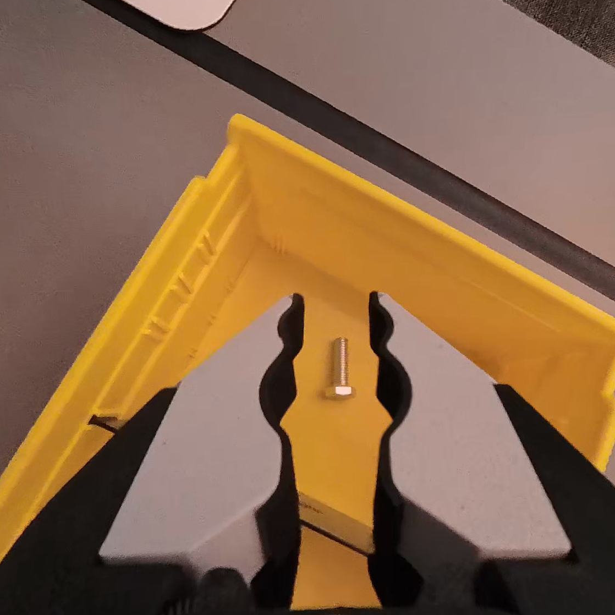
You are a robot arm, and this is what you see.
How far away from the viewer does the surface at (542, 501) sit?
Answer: about 6.5 centimeters
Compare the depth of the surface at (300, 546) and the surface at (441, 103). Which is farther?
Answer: the surface at (441, 103)
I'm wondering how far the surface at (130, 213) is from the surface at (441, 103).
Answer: about 23.2 centimeters
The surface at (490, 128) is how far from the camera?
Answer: about 33.0 centimeters
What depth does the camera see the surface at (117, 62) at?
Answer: about 32.0 centimeters
